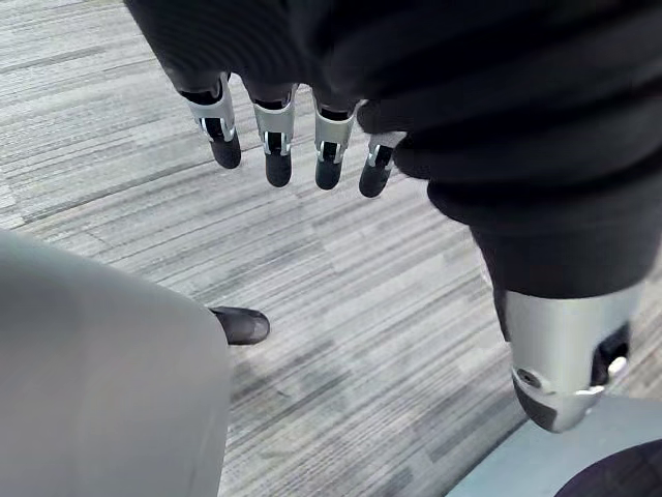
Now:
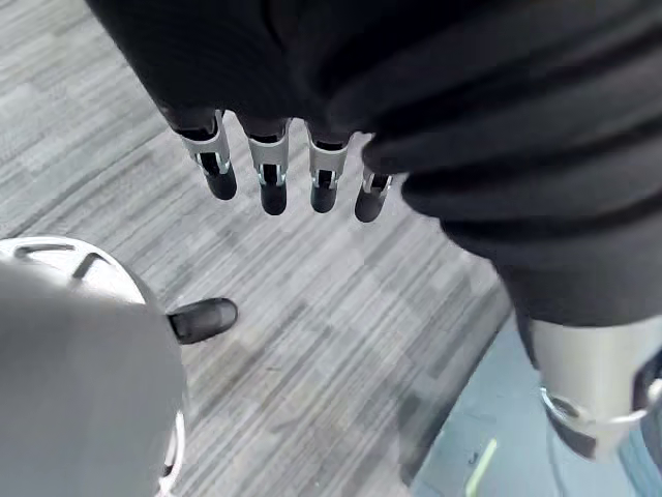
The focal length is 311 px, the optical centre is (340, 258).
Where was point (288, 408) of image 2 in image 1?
[284, 438]
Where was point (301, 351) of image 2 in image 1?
[314, 386]
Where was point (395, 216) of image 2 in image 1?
[439, 287]
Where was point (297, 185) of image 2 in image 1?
[359, 230]
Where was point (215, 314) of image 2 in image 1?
[249, 325]
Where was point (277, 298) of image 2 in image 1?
[309, 327]
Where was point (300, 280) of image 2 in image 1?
[335, 317]
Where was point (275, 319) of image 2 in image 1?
[301, 346]
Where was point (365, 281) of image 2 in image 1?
[395, 339]
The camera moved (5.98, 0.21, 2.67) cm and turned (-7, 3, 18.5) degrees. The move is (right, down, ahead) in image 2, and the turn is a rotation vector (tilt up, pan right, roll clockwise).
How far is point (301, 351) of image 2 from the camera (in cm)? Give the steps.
In image 1: (314, 386)
Lens distortion: small
With the camera's turn undone = (314, 386) rotated by (7, -3, -18.5) degrees = (334, 348)
Shift in x = 334 - 301 = 33 px
Pixels from centre = 334 - 340 = -6 px
Depth = (focal length * move right - pixels from centre * move ahead) / shift = (311 * 5.98 - (-6) * 2.67) / 33 = (1859.78 - (-16.02)) / 33 = 1875.8 / 33 = 56.8 cm
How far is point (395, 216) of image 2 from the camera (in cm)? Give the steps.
In image 1: (439, 287)
Lens distortion: small
With the camera's turn undone = (439, 287) rotated by (7, -3, -18.5) degrees = (420, 220)
Shift in x = 420 - 395 = 25 px
Pixels from centre = 420 - 340 = 80 px
Depth = (focal length * move right - pixels from centre * move ahead) / shift = (311 * 5.98 - 80 * 2.67) / 25 = (1859.78 - 213.6) / 25 = 1646.18 / 25 = 65.8 cm
